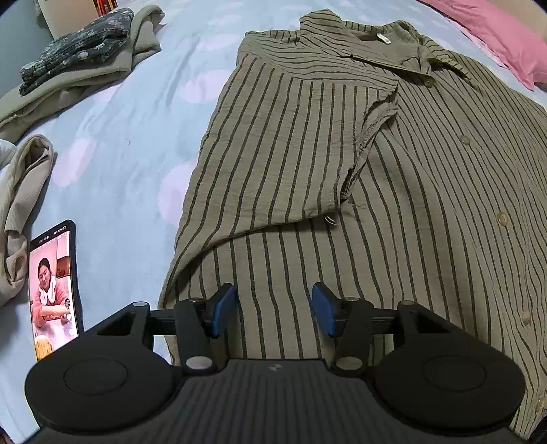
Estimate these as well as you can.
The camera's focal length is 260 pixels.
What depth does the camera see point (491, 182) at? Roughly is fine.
19cm
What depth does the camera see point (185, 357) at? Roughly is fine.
6cm
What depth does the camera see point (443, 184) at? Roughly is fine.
20cm
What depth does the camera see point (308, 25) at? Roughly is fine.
34cm
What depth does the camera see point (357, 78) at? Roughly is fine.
25cm
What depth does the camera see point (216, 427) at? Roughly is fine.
4cm
